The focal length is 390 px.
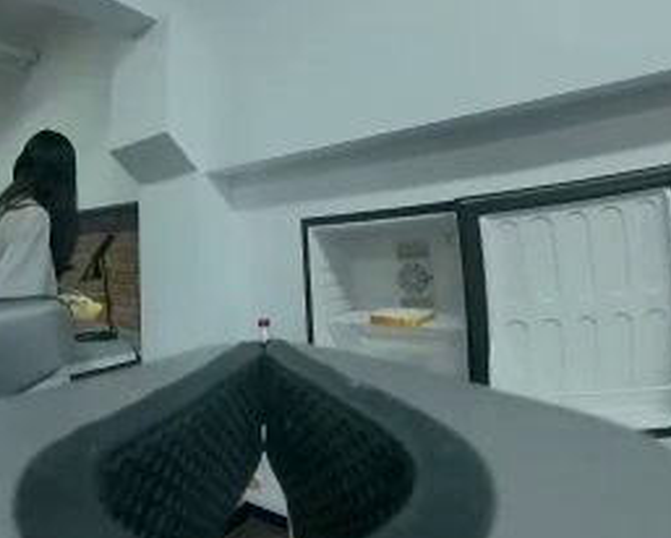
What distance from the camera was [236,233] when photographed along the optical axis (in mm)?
1531

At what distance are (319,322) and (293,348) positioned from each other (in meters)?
0.892

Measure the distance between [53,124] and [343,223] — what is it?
7.666ft

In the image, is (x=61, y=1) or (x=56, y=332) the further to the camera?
(x=61, y=1)

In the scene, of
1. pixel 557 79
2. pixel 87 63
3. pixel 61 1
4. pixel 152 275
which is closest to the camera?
pixel 557 79

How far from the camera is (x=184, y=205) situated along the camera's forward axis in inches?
56.09

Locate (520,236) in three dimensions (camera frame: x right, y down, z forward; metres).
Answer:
(0.327, -0.046, 0.687)

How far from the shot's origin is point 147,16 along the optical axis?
47.53 inches

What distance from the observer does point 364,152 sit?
1.257m

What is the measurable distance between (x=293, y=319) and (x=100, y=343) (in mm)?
927

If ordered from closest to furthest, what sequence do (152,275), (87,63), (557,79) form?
(557,79) < (152,275) < (87,63)

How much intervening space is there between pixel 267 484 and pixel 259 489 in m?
0.021

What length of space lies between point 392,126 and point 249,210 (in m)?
0.690

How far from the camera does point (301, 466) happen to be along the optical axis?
0.101 metres

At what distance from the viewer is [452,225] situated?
985 mm

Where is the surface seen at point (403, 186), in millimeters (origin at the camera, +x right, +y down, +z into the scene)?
(213, -247, 1211)

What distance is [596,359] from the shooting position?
0.651 m

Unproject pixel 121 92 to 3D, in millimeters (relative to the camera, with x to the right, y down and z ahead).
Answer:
(-885, -700, 1359)

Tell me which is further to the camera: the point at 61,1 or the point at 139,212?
the point at 139,212

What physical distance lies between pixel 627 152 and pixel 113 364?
6.266 feet

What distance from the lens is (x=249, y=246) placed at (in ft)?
4.955

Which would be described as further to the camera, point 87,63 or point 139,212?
point 87,63

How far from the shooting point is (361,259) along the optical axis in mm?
1129
